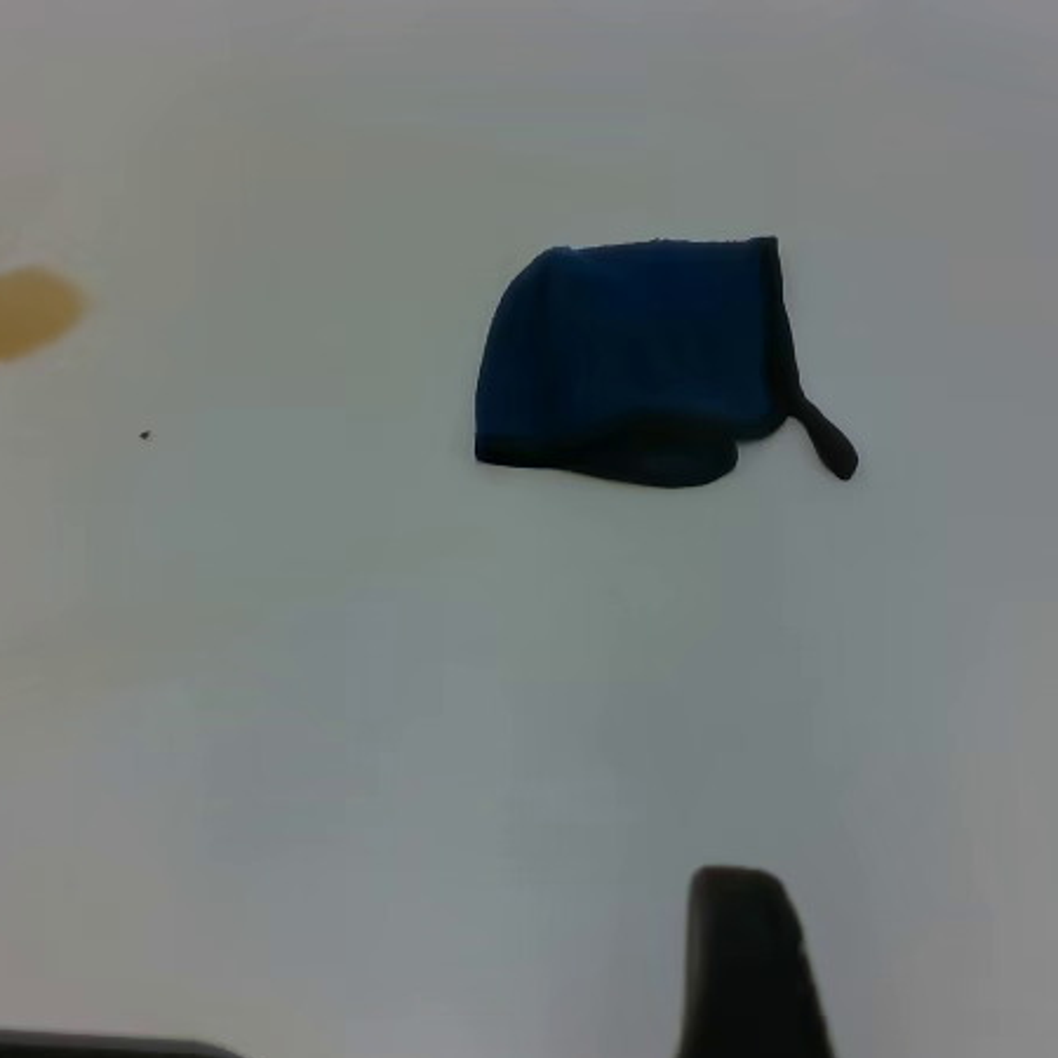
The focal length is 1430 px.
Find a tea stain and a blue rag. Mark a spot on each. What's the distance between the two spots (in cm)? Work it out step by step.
Tea stain: at (5, 320), depth ≈ 63.6 cm
Blue rag: at (635, 367), depth ≈ 60.4 cm
Offset across the image ≈ 27.6 cm
Depth offset = 63.6 - 60.4 = 3.2 cm
Total distance = √(offset across the image² + depth offset²) = √(27.6² + 3.2²) = 27.8 cm
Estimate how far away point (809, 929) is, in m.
0.487
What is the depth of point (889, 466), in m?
0.590
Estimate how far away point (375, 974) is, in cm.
48.0
